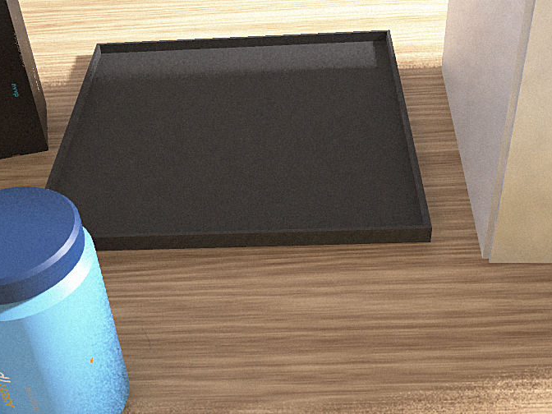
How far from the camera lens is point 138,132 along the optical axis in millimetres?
612

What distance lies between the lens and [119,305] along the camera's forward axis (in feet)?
1.57

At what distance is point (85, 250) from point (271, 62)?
0.36m

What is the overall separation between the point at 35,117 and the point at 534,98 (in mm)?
352

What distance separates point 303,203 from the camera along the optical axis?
1.767 ft

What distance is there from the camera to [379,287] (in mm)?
481

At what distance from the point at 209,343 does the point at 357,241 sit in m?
0.12

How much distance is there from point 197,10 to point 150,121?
195 mm

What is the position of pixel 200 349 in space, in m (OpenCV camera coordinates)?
(-0.042, 0.080, 0.450)

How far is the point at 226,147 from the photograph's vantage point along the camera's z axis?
1.940 ft

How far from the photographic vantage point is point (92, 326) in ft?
1.20

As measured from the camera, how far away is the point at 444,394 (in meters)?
0.42

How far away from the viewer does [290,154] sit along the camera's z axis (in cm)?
58.1

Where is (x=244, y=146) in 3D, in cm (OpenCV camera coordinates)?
(-2.3, -4.5, 59.1)

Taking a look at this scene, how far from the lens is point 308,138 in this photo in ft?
1.95

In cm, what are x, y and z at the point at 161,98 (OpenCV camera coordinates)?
(-9.3, -8.9, 64.8)
